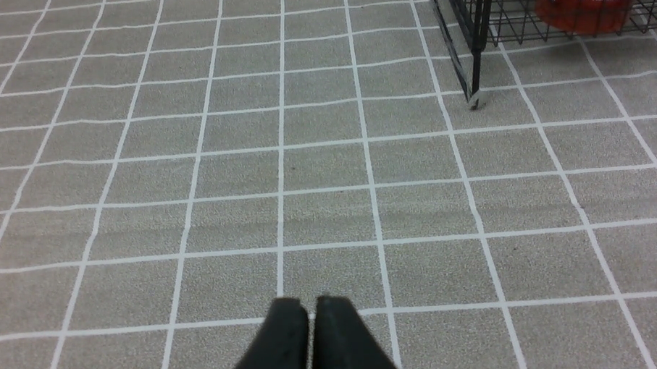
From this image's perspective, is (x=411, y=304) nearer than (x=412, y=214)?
Yes

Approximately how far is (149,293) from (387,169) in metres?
0.141

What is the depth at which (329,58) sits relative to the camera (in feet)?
1.448

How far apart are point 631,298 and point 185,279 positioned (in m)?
0.198

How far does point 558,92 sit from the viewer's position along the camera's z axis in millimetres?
401

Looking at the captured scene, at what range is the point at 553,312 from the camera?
11.21 inches

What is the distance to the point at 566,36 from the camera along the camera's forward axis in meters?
0.445

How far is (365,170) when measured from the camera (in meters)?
0.358

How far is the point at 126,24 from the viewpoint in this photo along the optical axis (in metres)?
0.493

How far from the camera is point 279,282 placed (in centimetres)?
30.3

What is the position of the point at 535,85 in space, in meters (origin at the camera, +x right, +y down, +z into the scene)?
(0.126, -0.061, 0.408)

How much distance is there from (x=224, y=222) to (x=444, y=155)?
0.415 feet

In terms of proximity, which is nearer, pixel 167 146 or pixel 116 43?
pixel 167 146

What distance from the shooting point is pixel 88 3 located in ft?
1.707

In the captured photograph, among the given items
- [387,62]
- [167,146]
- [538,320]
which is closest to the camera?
[538,320]

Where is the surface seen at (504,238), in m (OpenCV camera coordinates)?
(0.084, 0.026, 0.317)

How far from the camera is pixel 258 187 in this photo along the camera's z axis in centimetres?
35.2

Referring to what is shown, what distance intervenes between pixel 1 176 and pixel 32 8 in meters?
0.210

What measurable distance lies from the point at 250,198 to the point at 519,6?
0.854 feet

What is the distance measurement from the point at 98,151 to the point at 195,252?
0.355ft

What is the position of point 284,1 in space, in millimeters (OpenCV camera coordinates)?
(-34, -142, 504)

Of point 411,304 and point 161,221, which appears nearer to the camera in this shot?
point 411,304

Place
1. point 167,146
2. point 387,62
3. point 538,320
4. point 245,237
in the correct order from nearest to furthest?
point 538,320, point 245,237, point 167,146, point 387,62
